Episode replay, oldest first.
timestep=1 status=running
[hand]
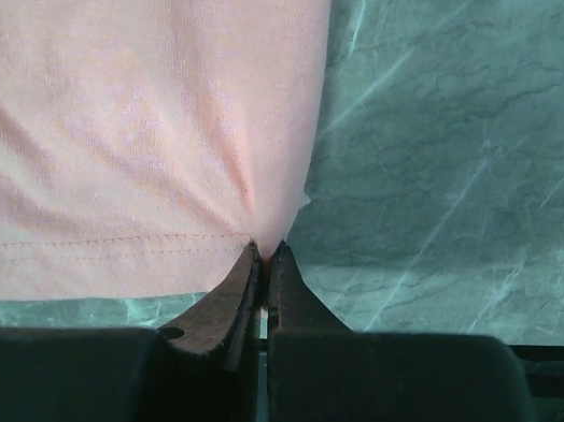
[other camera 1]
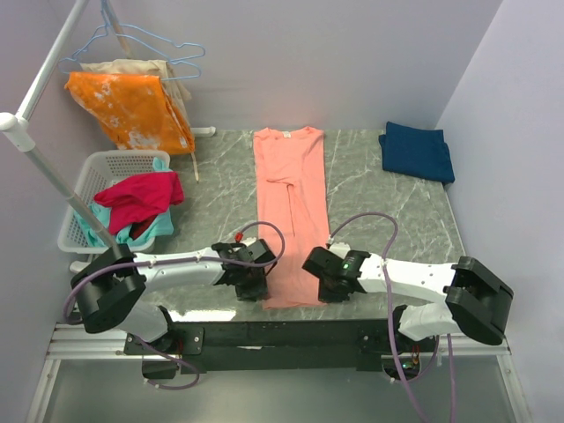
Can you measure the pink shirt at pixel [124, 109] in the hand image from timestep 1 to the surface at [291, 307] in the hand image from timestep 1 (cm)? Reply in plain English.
The actual distance between the pink shirt at pixel [124, 109] in the hand image from timestep 1 and the surface at [291, 307] in the hand image from timestep 1 is close to 7.5 cm.
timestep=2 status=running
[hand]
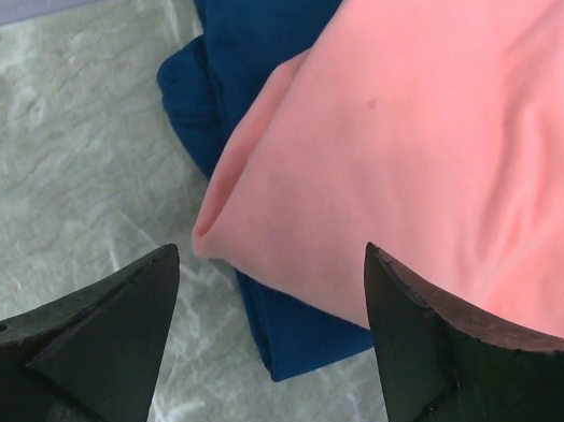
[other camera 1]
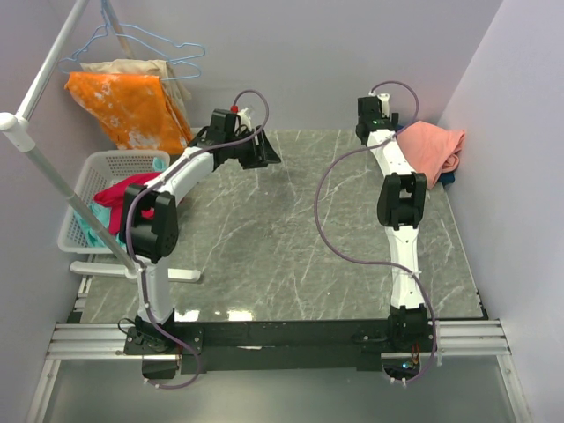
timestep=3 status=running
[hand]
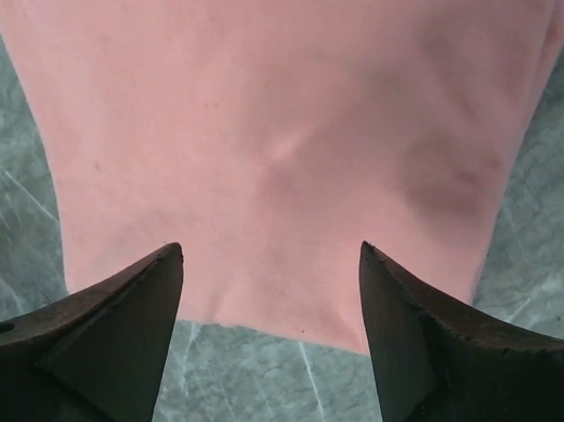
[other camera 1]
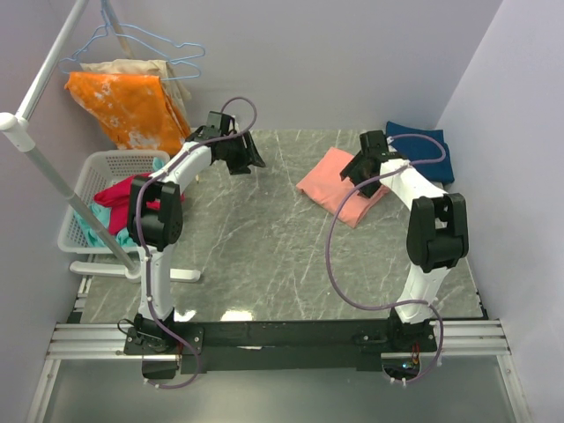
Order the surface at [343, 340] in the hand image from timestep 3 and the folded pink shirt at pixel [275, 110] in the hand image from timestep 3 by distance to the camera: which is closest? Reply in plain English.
Between the folded pink shirt at pixel [275, 110] in the hand image from timestep 3 and the surface at [343, 340] in the hand image from timestep 3, the nearer to the camera turns out to be the folded pink shirt at pixel [275, 110] in the hand image from timestep 3.
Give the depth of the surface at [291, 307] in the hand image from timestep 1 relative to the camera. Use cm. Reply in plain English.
The range from the camera to the surface at [291, 307] in the hand image from timestep 1 is 9.1 cm.
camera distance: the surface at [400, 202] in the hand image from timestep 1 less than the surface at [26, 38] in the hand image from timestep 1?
nope
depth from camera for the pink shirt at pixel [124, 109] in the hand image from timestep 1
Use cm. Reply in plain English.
The picture puts the pink shirt at pixel [124, 109] in the hand image from timestep 1 at a depth of 12.0 cm.
